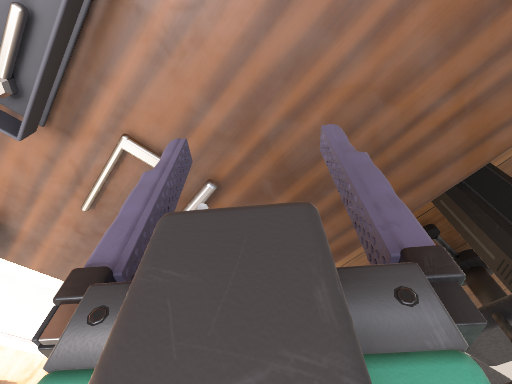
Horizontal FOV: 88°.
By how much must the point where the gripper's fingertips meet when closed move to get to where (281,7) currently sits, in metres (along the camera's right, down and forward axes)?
(0.024, -0.133, 0.070)

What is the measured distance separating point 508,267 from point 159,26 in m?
0.725

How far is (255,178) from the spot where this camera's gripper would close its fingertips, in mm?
176

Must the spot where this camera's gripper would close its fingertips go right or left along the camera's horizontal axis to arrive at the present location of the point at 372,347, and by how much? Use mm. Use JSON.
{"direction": "right", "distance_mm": 22}

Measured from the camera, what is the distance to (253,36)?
249mm

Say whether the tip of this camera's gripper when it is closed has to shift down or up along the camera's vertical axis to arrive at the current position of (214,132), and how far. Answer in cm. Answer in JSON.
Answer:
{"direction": "up", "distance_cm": 3.8}

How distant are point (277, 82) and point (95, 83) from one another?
0.608ft

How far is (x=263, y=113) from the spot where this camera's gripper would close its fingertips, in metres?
0.138

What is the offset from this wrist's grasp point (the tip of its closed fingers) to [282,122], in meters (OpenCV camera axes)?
(0.031, -0.048, 0.132)

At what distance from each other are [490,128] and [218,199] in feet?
1.098

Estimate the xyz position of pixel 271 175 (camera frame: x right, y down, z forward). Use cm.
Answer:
(2.0, -2.1, 34.0)

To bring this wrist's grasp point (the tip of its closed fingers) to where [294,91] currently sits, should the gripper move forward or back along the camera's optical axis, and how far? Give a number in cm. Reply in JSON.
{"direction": "forward", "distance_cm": 11.3}

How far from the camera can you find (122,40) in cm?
24.9

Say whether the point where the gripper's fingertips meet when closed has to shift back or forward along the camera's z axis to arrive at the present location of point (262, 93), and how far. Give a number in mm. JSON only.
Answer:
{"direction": "forward", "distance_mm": 113}

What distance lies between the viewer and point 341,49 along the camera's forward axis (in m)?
0.256

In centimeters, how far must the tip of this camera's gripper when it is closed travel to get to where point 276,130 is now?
14.6

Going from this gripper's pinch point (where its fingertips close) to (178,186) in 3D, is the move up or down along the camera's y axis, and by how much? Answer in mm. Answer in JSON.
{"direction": "down", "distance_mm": 27}

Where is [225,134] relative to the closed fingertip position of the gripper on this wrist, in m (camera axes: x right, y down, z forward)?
(-0.034, -0.036, 0.140)

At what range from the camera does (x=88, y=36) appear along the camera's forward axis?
0.811 feet

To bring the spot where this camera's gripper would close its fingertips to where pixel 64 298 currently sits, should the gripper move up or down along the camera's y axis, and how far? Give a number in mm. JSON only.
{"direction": "down", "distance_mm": 59}
